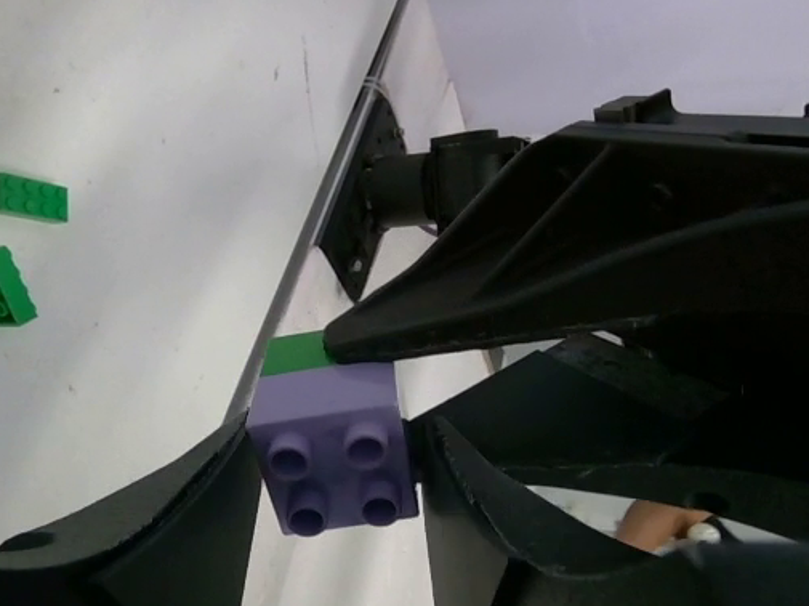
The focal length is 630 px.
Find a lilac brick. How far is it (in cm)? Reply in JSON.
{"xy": [322, 425], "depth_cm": 12.9}
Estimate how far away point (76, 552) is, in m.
0.07
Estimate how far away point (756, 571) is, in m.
0.03
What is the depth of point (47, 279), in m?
0.28
